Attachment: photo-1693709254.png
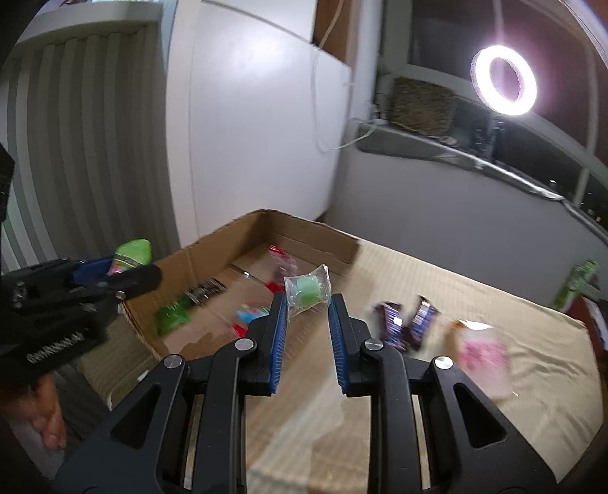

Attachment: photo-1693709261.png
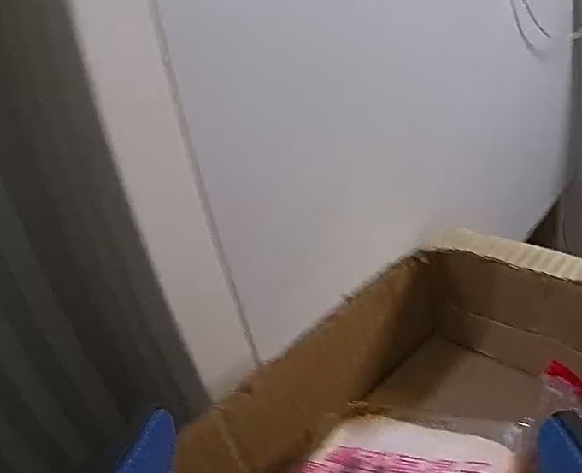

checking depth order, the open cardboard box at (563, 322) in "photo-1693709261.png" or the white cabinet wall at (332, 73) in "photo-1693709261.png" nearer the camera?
the open cardboard box

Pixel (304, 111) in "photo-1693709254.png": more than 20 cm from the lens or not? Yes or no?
yes

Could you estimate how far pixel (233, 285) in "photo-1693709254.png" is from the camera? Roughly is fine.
28 cm

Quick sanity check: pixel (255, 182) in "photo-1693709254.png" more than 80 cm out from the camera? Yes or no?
no

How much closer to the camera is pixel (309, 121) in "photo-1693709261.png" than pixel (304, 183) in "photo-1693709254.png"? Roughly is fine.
32 cm

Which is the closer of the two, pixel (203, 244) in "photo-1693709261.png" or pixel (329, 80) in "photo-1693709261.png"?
pixel (203, 244) in "photo-1693709261.png"

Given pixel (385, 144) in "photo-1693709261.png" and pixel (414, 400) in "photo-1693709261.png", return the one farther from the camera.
pixel (385, 144) in "photo-1693709261.png"

